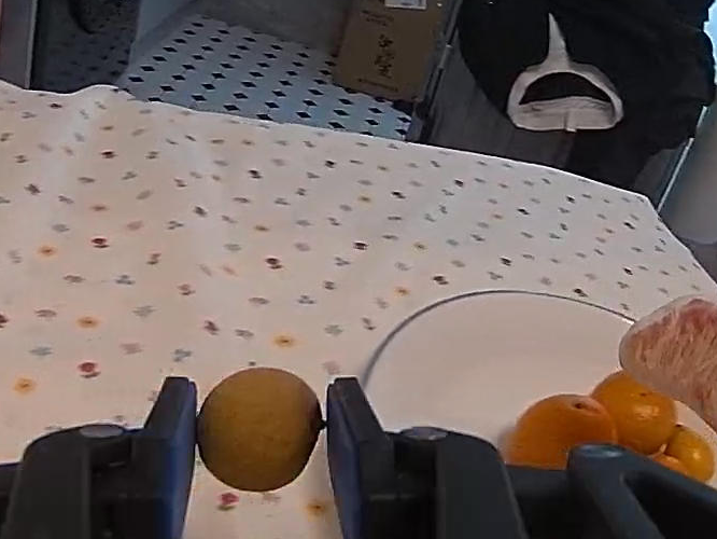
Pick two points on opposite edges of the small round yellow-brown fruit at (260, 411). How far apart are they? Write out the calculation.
Actual span ≈ 2.3 cm
Endpoints: (253, 492), (265, 367)
Apparent span = √((265 − 253)² + (492 − 367)²) = 126 px
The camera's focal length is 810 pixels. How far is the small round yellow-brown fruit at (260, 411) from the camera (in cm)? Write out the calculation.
Distance from the camera = focal length × actual span / apparent span = 810 × 2.3 / 126 = 14.8 cm
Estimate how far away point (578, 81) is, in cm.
113.7
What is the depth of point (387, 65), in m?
2.461
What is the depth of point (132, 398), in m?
0.286
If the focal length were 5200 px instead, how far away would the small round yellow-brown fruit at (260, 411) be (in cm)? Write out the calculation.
Distance from the camera = focal length × actual span / apparent span = 5200 × 2.3 / 126 = 94.9 cm
